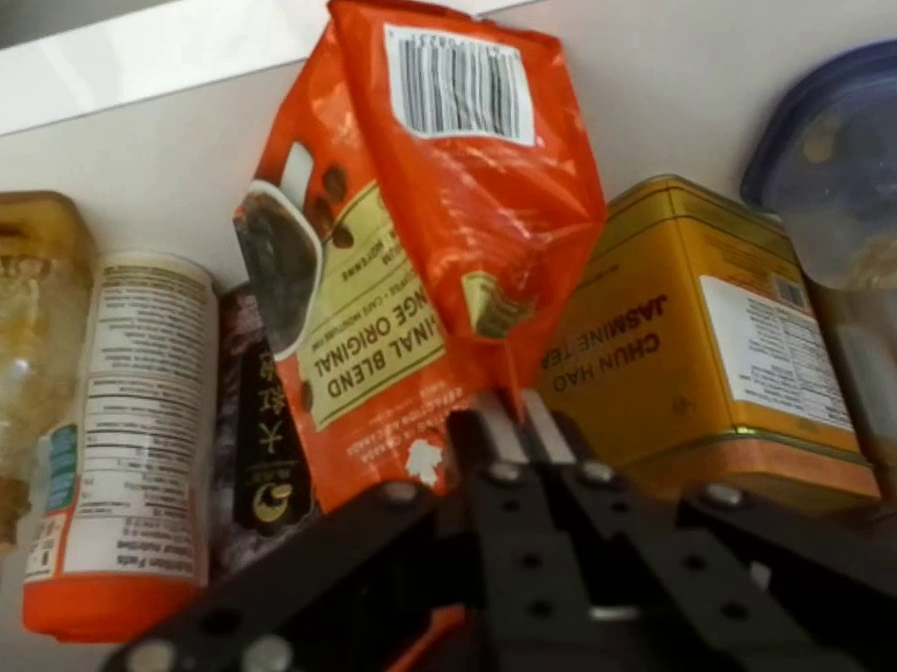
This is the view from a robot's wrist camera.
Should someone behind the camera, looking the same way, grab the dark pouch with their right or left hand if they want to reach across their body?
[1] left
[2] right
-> 2
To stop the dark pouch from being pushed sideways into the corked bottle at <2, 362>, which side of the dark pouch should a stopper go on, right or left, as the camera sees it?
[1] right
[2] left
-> 2
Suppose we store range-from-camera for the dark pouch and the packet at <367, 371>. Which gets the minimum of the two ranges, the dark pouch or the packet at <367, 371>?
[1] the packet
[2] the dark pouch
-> 1
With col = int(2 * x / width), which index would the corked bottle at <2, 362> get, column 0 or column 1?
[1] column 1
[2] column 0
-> 2
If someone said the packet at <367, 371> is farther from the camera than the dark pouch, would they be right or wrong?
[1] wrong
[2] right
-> 1
